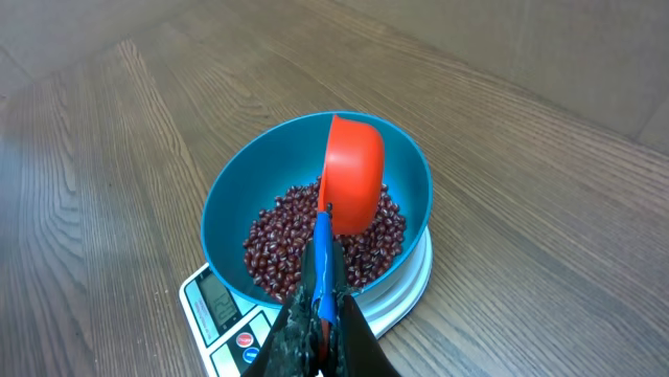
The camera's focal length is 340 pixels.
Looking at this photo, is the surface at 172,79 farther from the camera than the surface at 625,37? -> Yes
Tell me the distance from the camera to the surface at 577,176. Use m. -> 0.317 meters or so.
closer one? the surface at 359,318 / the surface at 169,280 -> Going with the surface at 359,318.
